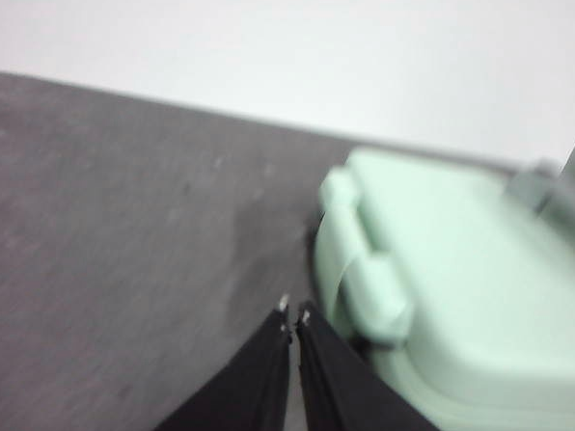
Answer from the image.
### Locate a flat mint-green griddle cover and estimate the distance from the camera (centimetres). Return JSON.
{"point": [462, 289], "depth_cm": 25}

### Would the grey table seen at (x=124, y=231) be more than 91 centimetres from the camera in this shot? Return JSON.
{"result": false}

